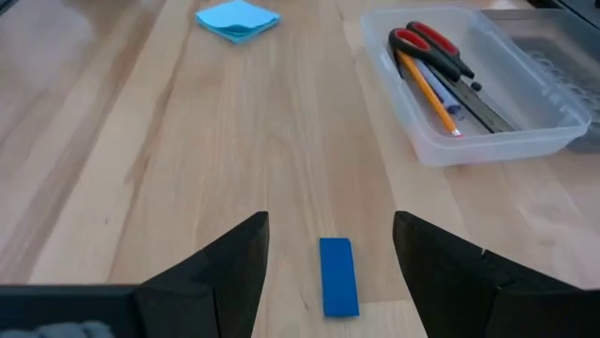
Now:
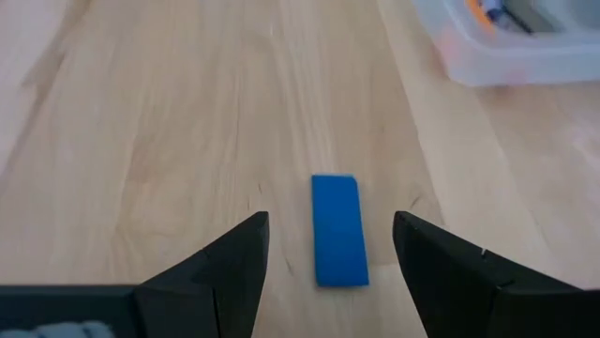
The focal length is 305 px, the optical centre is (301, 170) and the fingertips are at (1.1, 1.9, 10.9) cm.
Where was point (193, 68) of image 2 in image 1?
[235, 161]
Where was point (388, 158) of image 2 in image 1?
[374, 224]
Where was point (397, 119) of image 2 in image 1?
[380, 195]
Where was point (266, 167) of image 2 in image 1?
[288, 235]
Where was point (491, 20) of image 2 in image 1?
[452, 116]
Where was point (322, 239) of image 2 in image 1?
[327, 284]
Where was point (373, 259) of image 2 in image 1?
[362, 298]
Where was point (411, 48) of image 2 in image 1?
[391, 139]
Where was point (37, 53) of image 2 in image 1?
[131, 158]
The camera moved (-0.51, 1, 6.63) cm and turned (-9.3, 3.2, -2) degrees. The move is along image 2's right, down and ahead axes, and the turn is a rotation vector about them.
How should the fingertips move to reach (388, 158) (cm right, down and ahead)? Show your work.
In image 1: (374, 224)
Lens distortion: small
Without the rotation = (374, 224) rotated by (9.3, -3.2, 2) degrees = (354, 176)
Disparity in x = 354 - 388 = -34 px
Pixels from centre = 354 - 301 = 53 px
Depth = (focal length × move right - pixels from centre × move ahead) / disparity = (305 × (-0.51) - 53 × 6.63) / (-34) = (-155.55 - 351.39) / (-34) = -506.94 / (-34) = 14.9 cm
Right of the camera = (x - centre x) × depth / focal length = (388 - 301) × 14.9 / 305 = 4.3 cm
Down from the camera = (y - centre y) × depth / focal length = (158 - 170) × 14.9 / 305 = -0.6 cm
From the fingertips = (right, down, depth) - fingertips = (4.3, -0.6, 14.9) - (1.1, 1.9, 10.9) = (3.2, -2.5, 4.0) cm
Between the fingers? no
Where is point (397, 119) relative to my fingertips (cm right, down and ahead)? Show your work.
In image 1: (380, 195)
Lens distortion: small
Without the rotation = (380, 195) rotated by (9.3, -3.2, 2) degrees = (362, 148)
Disparity in x = 362 - 397 = -35 px
Pixels from centre = 362 - 301 = 61 px
Depth = (focal length × move right - pixels from centre × move ahead) / disparity = (305 × (-0.51) - 61 × 6.63) / (-35) = (-155.55 - 404.43) / (-35) = -559.98 / (-35) = 16.0 cm
Right of the camera = (x - centre x) × depth / focal length = (397 - 301) × 16.0 / 305 = 5.0 cm
Down from the camera = (y - centre y) × depth / focal length = (119 - 170) × 16.0 / 305 = -2.7 cm
From the fingertips = (right, down, depth) - fingertips = (5.0, -2.7, 16.0) - (1.1, 1.9, 10.9) = (3.9, -4.6, 5.1) cm
Between the fingers? no
